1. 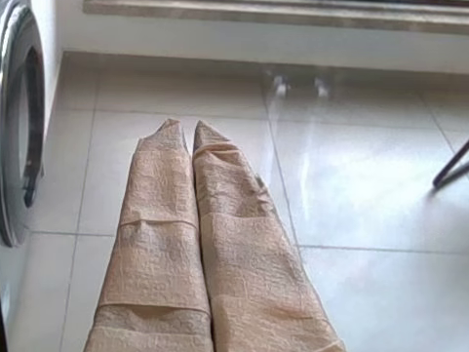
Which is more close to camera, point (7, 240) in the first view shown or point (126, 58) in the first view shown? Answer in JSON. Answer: {"value": "point (7, 240) in the first view shown"}
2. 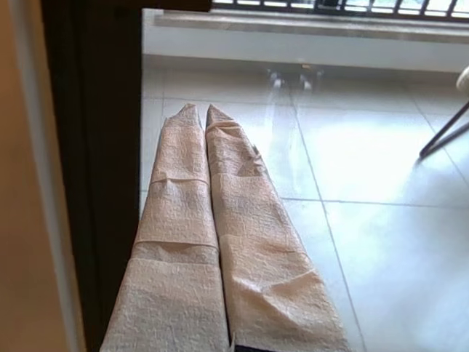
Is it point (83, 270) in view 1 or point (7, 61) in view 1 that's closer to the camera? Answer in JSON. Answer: {"value": "point (7, 61) in view 1"}
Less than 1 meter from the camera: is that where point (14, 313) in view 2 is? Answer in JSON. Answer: {"value": true}
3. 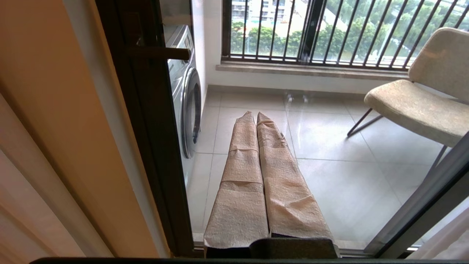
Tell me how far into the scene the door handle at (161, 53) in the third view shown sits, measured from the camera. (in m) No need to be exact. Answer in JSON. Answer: {"value_m": 0.4}
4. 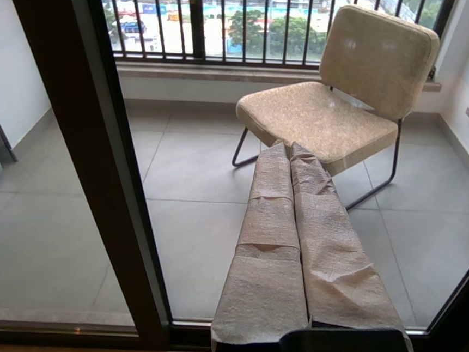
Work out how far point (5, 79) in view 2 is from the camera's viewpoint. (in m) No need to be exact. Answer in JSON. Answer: {"value_m": 0.4}
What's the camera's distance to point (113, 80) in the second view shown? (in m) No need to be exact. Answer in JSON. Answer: {"value_m": 0.5}
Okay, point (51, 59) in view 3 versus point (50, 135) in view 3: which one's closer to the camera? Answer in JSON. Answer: {"value": "point (51, 59) in view 3"}
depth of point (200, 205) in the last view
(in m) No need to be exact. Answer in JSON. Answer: {"value_m": 1.7}
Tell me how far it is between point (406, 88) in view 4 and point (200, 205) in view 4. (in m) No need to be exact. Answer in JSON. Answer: {"value_m": 1.1}
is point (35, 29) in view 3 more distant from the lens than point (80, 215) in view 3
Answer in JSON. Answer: {"value": false}
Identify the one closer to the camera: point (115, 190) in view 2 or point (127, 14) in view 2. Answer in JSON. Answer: {"value": "point (127, 14) in view 2"}
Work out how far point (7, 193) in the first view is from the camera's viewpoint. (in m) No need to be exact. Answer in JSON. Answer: {"value_m": 1.1}
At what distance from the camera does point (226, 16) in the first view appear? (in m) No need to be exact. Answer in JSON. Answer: {"value_m": 2.2}
